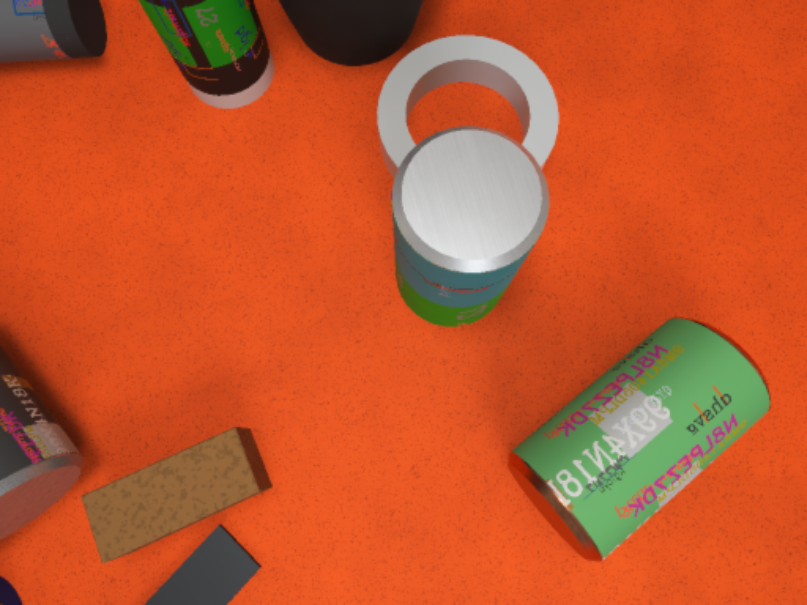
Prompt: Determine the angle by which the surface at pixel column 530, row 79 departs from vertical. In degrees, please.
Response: 90 degrees

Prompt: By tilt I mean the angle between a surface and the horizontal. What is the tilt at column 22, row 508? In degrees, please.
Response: 90 degrees

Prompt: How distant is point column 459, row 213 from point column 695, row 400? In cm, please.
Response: 15 cm

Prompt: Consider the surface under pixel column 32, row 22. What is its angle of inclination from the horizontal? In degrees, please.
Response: 46 degrees

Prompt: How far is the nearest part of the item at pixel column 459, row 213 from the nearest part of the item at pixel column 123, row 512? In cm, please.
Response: 12 cm

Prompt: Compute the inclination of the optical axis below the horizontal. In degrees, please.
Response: 76 degrees

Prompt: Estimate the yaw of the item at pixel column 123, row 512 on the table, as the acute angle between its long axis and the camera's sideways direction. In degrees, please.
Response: 24 degrees

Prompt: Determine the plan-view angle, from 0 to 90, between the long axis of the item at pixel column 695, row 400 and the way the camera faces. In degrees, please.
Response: 52 degrees

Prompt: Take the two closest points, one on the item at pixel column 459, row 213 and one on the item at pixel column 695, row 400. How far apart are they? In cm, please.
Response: 7 cm

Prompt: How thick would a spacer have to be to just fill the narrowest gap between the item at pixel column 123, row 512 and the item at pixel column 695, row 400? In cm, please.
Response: 13 cm

